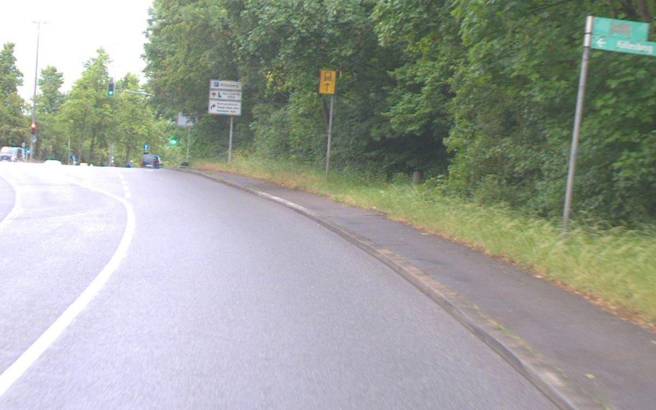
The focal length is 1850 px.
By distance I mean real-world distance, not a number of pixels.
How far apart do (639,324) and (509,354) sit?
7.31 feet

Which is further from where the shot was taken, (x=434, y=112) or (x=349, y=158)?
(x=349, y=158)

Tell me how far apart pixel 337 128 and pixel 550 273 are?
38.9m

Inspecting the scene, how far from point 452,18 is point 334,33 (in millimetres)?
16317

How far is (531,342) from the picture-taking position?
13226 mm

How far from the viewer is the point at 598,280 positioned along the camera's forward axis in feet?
57.3

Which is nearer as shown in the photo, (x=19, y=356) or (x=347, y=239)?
(x=19, y=356)

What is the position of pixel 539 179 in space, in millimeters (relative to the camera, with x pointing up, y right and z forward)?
(425, 3539, 30978)

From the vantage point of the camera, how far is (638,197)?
1052 inches

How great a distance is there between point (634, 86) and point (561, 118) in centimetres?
429

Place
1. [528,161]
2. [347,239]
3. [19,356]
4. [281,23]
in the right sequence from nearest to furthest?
[19,356] → [347,239] → [528,161] → [281,23]

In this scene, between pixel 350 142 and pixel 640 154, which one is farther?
pixel 350 142

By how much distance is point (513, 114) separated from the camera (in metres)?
31.9

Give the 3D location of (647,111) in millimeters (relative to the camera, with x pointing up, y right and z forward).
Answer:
(1263, 4327, 25074)

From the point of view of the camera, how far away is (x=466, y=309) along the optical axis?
1596 centimetres

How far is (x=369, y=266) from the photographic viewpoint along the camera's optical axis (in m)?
21.9

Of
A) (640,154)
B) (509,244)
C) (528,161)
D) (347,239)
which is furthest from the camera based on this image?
(528,161)

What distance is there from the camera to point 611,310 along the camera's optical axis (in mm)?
15830

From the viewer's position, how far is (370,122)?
5198 cm

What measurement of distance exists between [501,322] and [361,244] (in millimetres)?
11503

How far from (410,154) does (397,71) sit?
10.4 feet

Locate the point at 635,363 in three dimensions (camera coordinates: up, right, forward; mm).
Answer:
(-1039, 2030, 12256)

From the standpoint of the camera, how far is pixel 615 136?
25395mm
